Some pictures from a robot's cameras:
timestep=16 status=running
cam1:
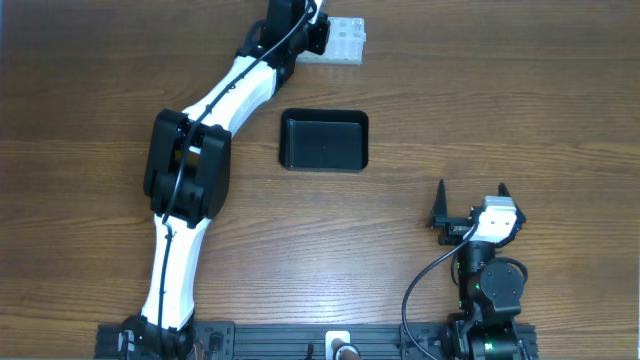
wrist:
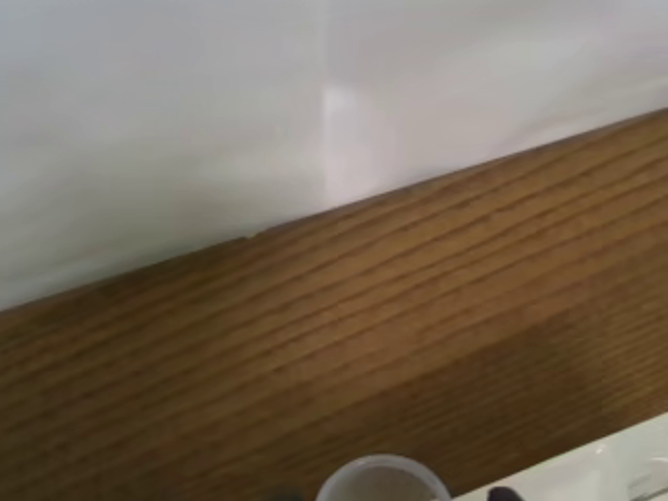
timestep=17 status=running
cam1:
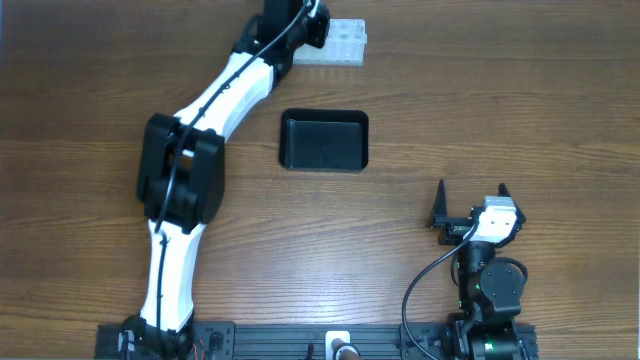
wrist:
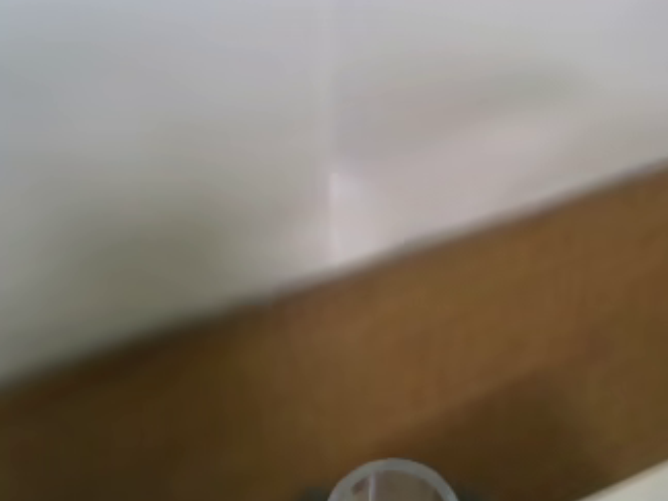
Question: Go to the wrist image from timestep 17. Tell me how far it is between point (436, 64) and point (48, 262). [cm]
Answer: 15 centimeters

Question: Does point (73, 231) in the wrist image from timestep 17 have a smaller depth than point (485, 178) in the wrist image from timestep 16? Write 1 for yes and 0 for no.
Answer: 1

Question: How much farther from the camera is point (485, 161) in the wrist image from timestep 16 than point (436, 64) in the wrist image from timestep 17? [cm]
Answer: 4 centimeters

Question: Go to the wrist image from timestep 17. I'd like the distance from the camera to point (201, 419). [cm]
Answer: 26 centimeters

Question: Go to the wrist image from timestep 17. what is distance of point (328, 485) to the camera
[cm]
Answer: 24 centimeters

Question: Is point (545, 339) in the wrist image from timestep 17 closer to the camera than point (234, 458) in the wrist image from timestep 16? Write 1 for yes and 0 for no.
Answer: 0

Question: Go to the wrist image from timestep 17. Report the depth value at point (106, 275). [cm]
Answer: 26 centimeters

